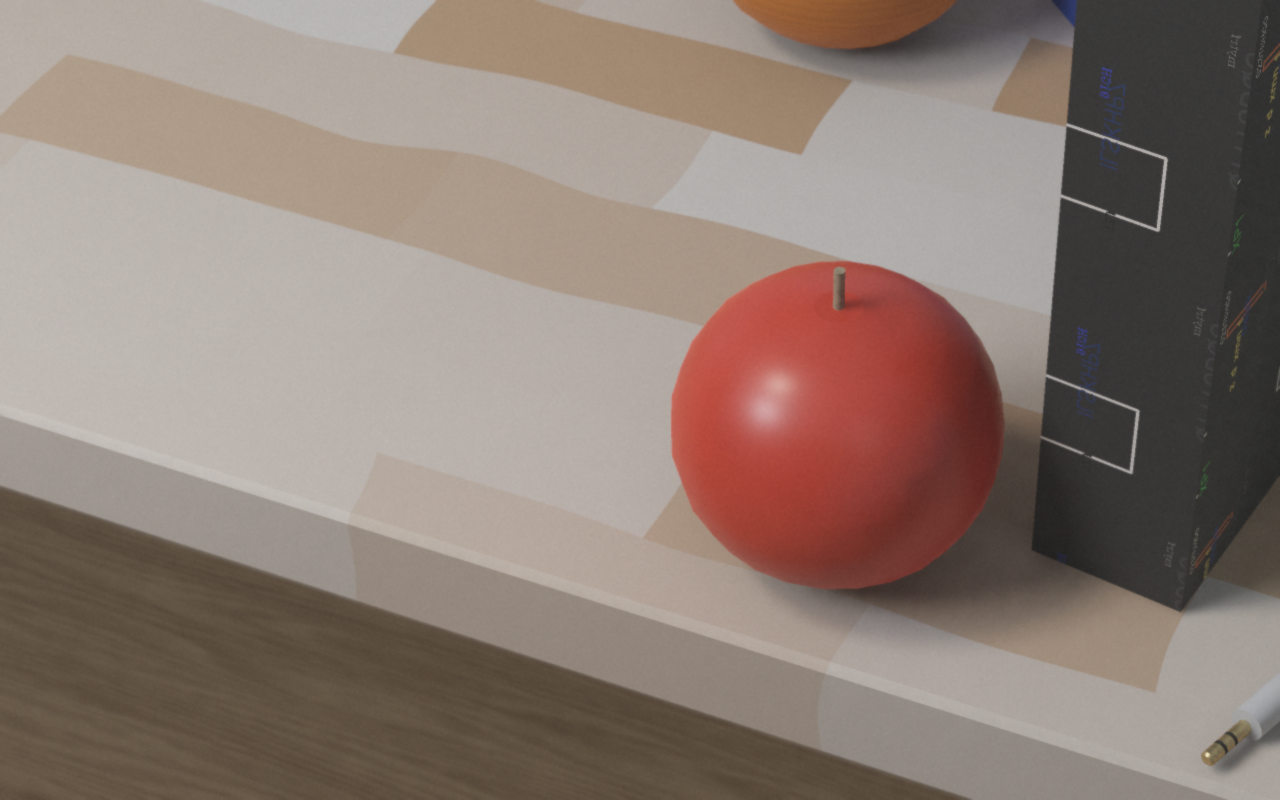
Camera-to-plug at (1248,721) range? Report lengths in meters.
It's 0.622 m away.

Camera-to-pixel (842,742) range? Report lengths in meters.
It's 0.658 m away.

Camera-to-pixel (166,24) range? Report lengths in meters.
It's 0.844 m away.

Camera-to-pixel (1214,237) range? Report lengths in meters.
It's 0.584 m away.

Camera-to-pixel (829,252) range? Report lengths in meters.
It's 0.755 m away.

